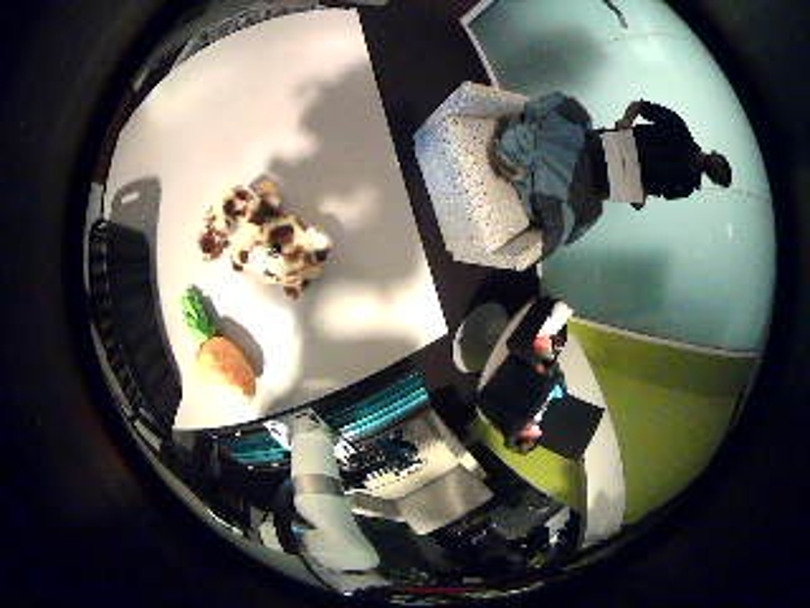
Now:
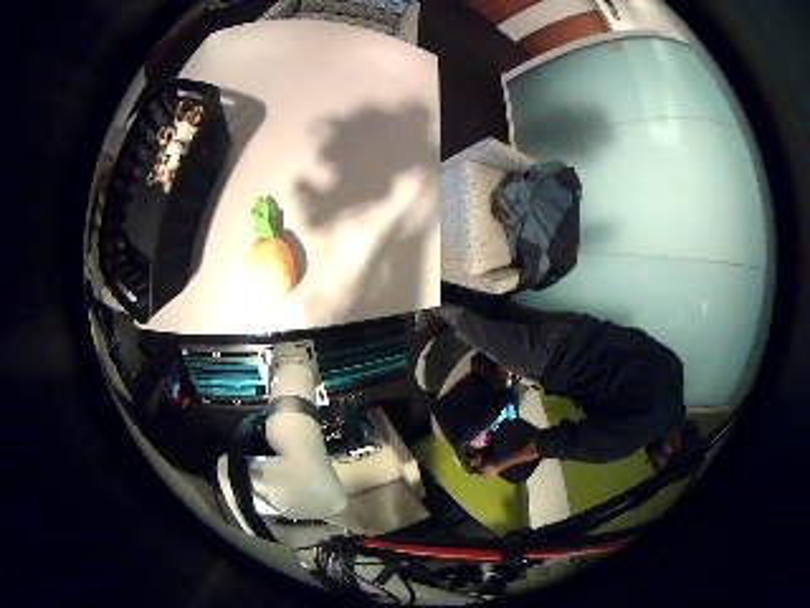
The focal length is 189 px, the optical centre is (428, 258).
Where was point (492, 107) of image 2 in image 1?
[460, 54]
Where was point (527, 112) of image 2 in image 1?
[501, 49]
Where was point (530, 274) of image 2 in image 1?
[554, 235]
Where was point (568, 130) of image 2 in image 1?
[550, 58]
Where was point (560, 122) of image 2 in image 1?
[541, 52]
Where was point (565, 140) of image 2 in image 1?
[551, 70]
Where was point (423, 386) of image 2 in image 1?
[464, 369]
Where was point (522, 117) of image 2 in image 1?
[497, 56]
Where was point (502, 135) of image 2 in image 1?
[481, 80]
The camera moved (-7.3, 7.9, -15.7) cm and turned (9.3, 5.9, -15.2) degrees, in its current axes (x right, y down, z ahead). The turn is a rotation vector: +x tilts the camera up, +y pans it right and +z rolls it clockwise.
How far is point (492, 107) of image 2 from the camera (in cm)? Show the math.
Same point in image 1: (460, 54)
Lens distortion: too large to triangulate
Estimated depth ≈ 176.4 cm
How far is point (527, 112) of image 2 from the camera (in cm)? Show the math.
Same point in image 1: (501, 49)
Lens distortion: too large to triangulate
Estimated depth ≈ 169.2 cm
